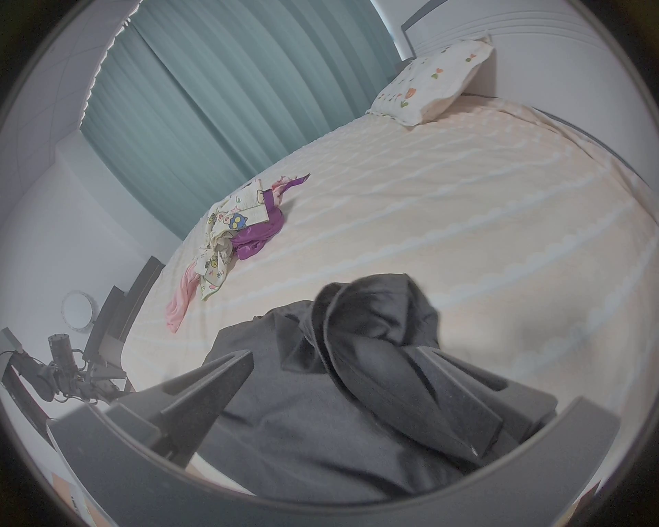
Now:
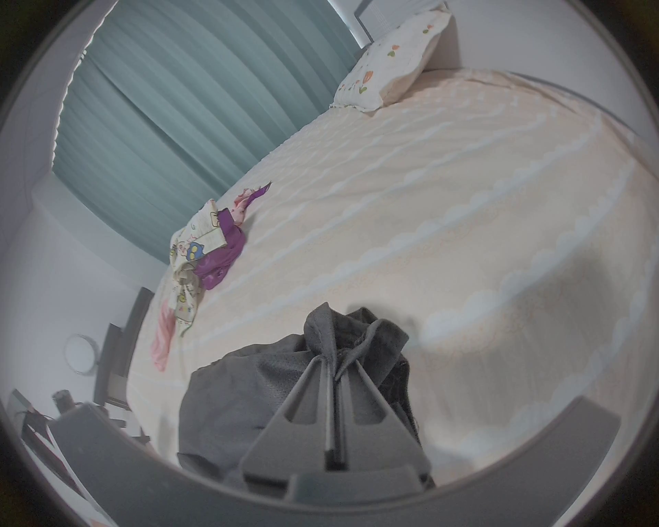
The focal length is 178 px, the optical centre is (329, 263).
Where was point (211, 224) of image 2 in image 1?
[257, 200]
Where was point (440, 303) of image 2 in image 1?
[461, 278]
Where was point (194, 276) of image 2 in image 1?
[229, 245]
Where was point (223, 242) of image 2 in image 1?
[266, 218]
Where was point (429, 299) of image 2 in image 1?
[453, 274]
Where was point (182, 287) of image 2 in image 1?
[215, 254]
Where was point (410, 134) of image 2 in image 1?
[445, 153]
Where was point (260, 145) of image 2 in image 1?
[291, 137]
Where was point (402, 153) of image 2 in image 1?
[437, 169]
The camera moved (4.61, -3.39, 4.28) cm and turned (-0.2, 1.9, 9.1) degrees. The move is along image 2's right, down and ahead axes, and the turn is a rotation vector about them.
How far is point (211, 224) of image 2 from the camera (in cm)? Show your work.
In image 1: (257, 200)
Lens distortion: too large to triangulate
Depth by eye ≈ 31.6 cm
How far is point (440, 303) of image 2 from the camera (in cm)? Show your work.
In image 1: (461, 278)
Lens distortion: too large to triangulate
Depth by eye ≈ 10.9 cm
